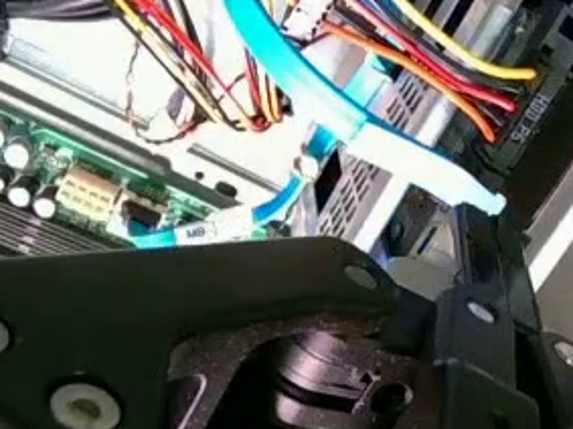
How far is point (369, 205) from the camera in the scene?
19.4 centimetres

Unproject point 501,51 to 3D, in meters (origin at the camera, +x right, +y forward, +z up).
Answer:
(0.046, 0.172, 0.035)

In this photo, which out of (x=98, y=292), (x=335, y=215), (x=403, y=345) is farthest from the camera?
(x=335, y=215)

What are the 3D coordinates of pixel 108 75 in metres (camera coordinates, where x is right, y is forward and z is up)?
(-0.063, 0.314, 0.049)

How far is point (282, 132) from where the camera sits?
0.32m

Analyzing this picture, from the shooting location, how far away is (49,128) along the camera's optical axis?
31.4 centimetres

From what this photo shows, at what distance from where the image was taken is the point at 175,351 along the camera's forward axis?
0.286 feet

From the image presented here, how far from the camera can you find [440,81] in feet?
0.53

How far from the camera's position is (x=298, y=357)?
11.2cm

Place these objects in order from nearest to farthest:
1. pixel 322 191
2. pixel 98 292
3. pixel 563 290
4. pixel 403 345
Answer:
1. pixel 98 292
2. pixel 403 345
3. pixel 322 191
4. pixel 563 290

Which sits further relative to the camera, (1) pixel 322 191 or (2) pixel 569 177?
(1) pixel 322 191

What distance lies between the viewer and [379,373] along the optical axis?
0.11 m

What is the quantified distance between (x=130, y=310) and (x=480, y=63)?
3.89 inches

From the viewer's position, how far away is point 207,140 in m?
0.32

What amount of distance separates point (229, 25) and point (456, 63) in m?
0.16

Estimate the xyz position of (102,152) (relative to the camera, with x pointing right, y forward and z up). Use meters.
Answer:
(-0.067, 0.320, 0.022)

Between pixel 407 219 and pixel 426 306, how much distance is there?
6.0cm

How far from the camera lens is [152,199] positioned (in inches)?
12.64

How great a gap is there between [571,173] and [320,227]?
0.274 feet

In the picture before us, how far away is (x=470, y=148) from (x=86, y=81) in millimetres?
183

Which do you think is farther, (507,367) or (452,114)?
(452,114)

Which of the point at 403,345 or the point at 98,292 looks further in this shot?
the point at 403,345
